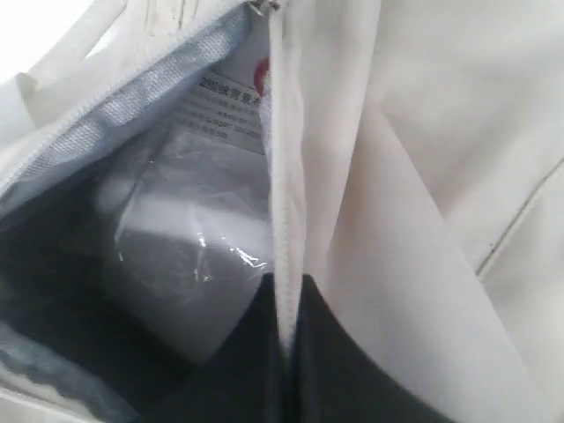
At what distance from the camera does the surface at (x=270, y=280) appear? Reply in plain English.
0.111 m from the camera.
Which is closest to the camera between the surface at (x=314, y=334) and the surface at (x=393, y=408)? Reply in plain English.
I'd say the surface at (x=393, y=408).
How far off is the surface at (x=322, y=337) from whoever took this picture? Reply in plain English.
The surface at (x=322, y=337) sits about 0.084 m away.
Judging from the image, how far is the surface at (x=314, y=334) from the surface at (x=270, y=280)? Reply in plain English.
I'd say 0.028 m.
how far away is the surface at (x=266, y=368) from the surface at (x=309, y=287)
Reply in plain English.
Roughly 0.035 m in a straight line.
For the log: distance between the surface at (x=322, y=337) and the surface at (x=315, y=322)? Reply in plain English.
About 0.005 m apart.
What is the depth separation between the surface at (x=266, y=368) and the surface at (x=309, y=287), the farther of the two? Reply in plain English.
Around 0.033 m, I think.
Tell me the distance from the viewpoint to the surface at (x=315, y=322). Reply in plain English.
0.090 m or so.
